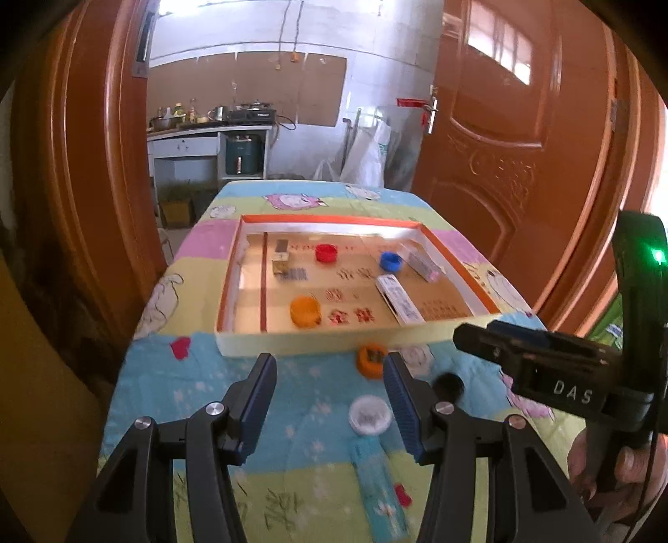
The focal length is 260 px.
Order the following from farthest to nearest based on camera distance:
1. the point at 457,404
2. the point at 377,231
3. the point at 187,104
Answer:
the point at 187,104 > the point at 377,231 > the point at 457,404

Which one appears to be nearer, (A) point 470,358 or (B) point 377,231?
(A) point 470,358

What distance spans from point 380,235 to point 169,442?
406 millimetres

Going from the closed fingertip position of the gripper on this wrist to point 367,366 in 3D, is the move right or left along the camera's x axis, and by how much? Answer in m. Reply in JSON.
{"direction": "right", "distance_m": 0.030}

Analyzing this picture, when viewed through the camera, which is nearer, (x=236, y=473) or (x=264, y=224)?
(x=236, y=473)

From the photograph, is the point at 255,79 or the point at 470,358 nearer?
the point at 470,358

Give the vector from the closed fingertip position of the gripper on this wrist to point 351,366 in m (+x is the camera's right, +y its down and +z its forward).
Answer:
(0.018, 0.031, 0.088)

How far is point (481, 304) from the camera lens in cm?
28.5

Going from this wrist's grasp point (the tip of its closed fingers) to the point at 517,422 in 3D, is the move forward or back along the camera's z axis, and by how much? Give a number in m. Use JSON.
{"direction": "back", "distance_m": 0.070}

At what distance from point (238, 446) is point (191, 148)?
1.83 m

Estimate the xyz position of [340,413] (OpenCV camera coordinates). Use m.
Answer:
(0.007, 0.094, 0.183)

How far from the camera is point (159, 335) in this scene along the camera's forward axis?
0.670 feet

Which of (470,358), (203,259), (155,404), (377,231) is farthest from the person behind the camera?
(377,231)

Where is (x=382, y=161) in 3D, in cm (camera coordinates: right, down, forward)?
(31.9, -81.2, 142.8)

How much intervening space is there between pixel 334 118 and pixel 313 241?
197.2 cm

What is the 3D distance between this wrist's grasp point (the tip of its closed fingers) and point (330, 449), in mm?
83

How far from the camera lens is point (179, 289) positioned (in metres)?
0.26

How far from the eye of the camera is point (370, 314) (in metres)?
0.27

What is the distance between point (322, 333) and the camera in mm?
204

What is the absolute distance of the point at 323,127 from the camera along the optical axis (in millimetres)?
1822

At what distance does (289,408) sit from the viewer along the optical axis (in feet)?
0.59

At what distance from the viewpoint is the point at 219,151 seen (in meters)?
1.40

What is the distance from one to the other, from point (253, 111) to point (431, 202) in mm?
1224

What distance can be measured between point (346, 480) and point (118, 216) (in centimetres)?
29.8

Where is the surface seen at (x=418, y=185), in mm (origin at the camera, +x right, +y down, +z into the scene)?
(411, -499, 1083)

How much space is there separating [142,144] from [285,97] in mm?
2004

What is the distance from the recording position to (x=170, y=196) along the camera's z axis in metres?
1.60
